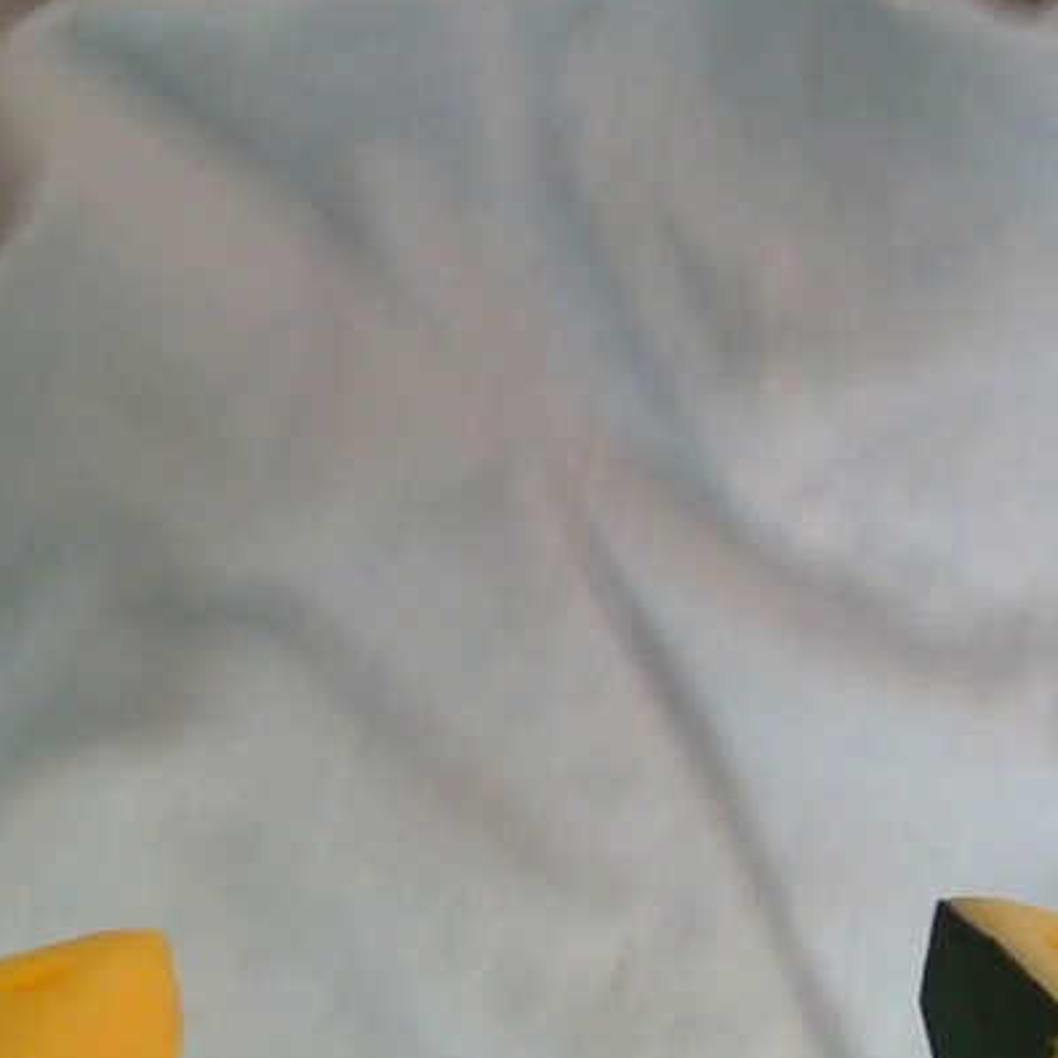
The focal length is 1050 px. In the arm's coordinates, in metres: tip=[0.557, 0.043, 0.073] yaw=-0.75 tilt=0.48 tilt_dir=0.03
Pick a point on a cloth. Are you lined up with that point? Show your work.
Cloth: pixel (595, 470)
Spot straight below the gripper: (426, 796)
Error right in the image ~ 0.024 m
Error up in the image ~ 0.042 m
Image right, in the arm's axes = (cos(yaw), sin(yaw)) = (cos(-0.75), sin(-0.75)) = (0.732, -0.682)
Image up, in the arm's axes = (-sin(yaw), cos(yaw)) = (0.682, 0.732)
Move = error right * image right + error up * image up = 0.024 * (0.732, -0.682) + 0.042 * (0.682, 0.732) = (0.046, 0.014) m
Goal = tip + move = (0.557, 0.043) + (0.046, 0.014) = (0.603, 0.057) m
Length of the move = sqrt(0.046**2 + 0.014**2) = 0.048 m
Lined up (within 0.02 m)? 0.048 >= 0.02, so no
